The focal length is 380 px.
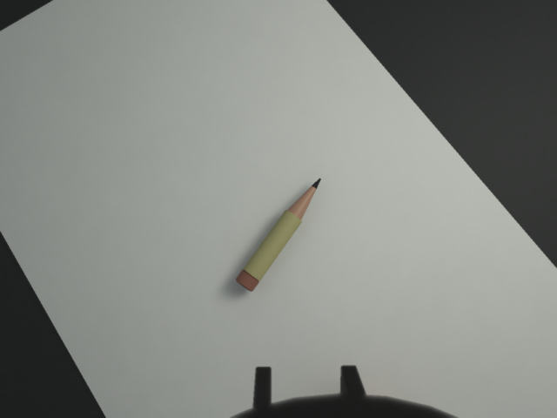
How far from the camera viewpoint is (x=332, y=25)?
13.06 inches

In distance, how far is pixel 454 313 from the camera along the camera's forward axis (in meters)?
0.282

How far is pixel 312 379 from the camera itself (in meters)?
0.274

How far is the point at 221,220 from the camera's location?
0.977 ft

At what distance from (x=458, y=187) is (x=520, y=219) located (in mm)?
54

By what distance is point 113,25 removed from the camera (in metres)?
0.334

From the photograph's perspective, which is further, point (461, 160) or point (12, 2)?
point (12, 2)

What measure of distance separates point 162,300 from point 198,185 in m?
0.093

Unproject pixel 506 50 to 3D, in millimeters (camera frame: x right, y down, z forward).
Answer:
(198, -137, 326)

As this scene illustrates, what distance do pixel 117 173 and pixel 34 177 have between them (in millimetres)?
68

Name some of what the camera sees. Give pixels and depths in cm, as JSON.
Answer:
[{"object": "marker", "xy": [275, 241], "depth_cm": 27.8}]

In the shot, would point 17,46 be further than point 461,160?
Yes

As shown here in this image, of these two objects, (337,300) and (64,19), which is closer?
(337,300)

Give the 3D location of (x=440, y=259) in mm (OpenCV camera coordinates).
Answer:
(125, 39, 290)

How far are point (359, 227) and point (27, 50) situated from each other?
32.5cm

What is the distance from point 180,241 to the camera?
0.295 metres

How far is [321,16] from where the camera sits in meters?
0.334

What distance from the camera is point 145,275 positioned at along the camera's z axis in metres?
0.290
